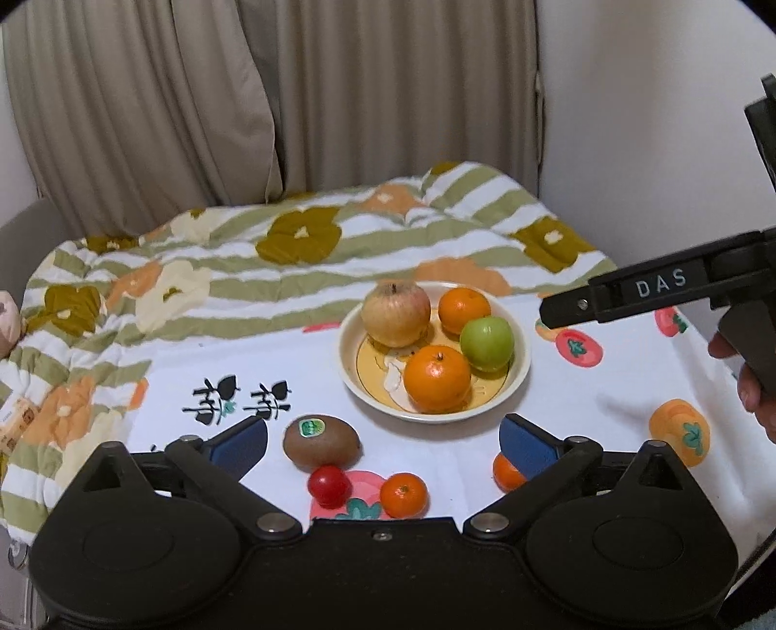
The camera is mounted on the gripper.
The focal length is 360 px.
Prompt: Poking the green apple so it drifts toward the red cherry tomato at pixel x=330, y=486: right or left side, as the camera sees it?
Response: Right.

Prompt: Suppose the camera faces due south. Is the green apple on the west or east side of the kiwi?
Response: West.

Prompt: If a gradient fades the image to black at its bottom edge, which of the red cherry tomato at pixel x=330, y=486 or the green apple would be dimmed more?
Response: The red cherry tomato.

Prompt: In image coordinates where y increases downward, which object has the smaller y value: the green apple or the red cherry tomato at pixel x=330, y=486?
Response: The green apple.

